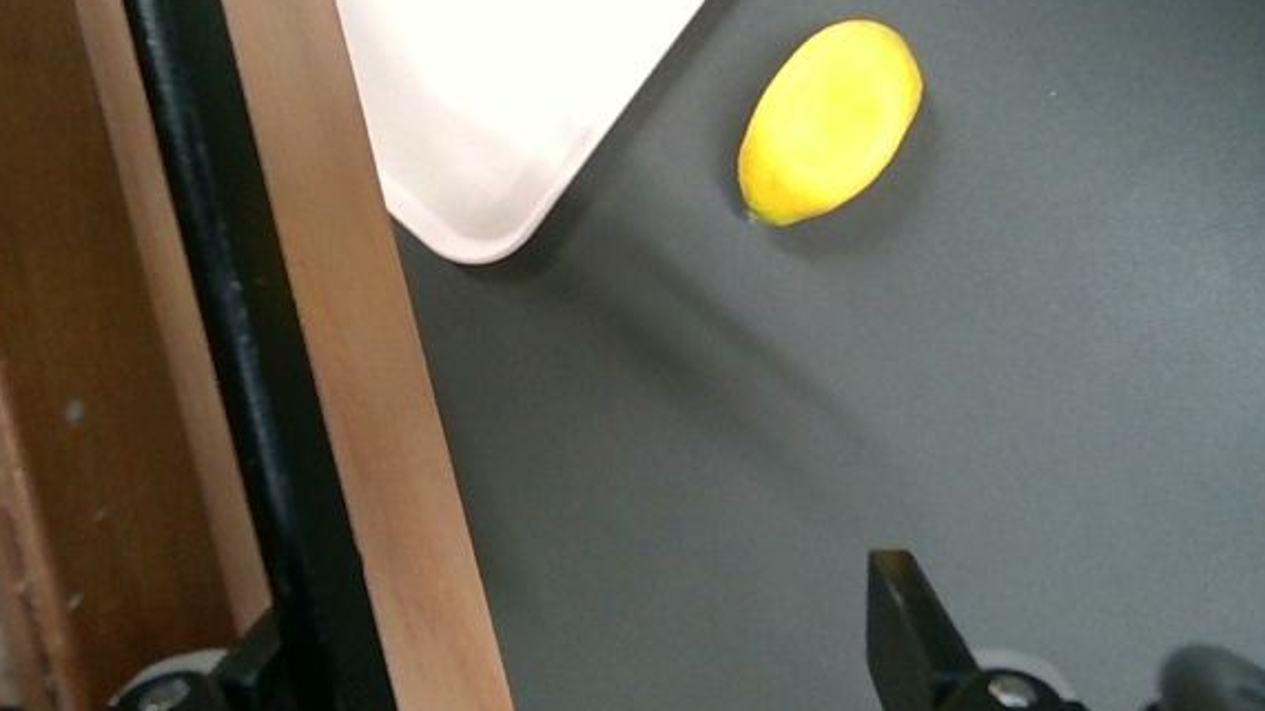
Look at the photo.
Suppose the photo is turned upside down. Does the lemon end up nearer the top than the handle?
=> No.
If columns are counted from the image's right edge, is the lemon's column number minus the handle's positive or negative?
=> Negative.
After a horizontal flip (left swapped with right), which half of the image would the lemon be in, right or left?
=> Left.
Scanning this photo from bottom to top, which of the lemon or the handle do you reach last?
=> The lemon.
